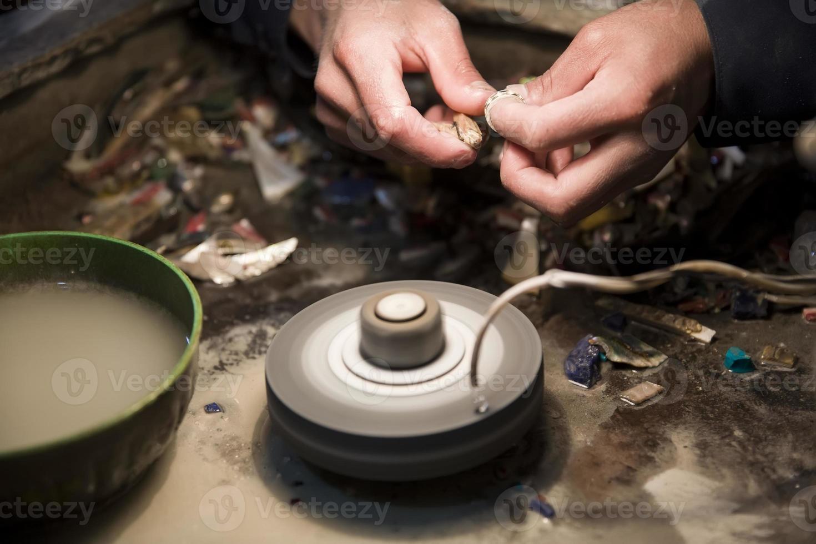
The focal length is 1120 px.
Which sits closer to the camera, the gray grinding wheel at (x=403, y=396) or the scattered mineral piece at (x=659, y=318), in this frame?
the gray grinding wheel
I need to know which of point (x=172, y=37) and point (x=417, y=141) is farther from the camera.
point (x=172, y=37)
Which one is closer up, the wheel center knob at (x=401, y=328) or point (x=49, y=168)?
the wheel center knob at (x=401, y=328)
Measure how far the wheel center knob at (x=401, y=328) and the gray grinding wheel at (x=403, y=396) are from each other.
approximately 3.5 cm
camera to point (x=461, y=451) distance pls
approximately 55.4 cm
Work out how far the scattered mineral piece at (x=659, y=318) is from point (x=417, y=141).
approximately 18.7 cm
